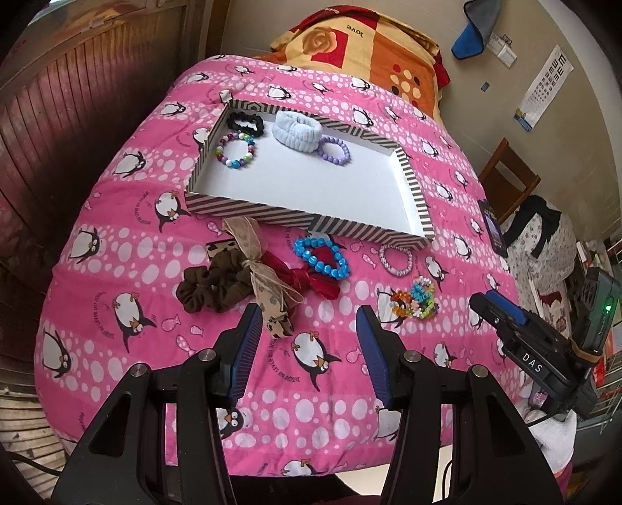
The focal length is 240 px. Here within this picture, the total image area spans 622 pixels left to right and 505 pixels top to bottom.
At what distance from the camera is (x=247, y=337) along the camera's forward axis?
0.304ft

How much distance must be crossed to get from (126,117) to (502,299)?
769mm

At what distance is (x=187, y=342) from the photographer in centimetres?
19.4

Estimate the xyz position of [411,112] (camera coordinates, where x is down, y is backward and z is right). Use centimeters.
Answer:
(-39.0, -53.3, 28.6)

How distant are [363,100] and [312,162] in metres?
0.30

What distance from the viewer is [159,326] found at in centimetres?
19.1

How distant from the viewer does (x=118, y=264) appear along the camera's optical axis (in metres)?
0.20

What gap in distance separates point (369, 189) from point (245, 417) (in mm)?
352

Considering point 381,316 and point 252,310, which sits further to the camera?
point 381,316

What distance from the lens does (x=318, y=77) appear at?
0.48 metres

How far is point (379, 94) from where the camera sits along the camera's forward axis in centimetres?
50.5

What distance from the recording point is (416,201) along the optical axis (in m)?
0.36

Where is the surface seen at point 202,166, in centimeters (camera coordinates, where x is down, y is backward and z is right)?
(-11.2, -26.9, -13.4)

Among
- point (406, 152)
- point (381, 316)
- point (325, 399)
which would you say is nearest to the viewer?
point (325, 399)

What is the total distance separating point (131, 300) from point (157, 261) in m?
0.05

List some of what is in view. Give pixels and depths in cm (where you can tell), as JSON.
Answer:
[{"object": "striped tray", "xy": [248, 211], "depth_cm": 25.4}, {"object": "pink woven bracelet", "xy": [396, 259]}, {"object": "red bow", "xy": [311, 278], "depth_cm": 24.6}, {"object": "white cuff", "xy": [297, 129], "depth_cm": 32.7}, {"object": "black scrunchie", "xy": [245, 121], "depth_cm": 35.6}, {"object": "beige ribbon bow", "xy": [260, 272], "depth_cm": 21.0}]

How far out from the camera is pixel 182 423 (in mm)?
46

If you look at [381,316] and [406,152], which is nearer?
[381,316]
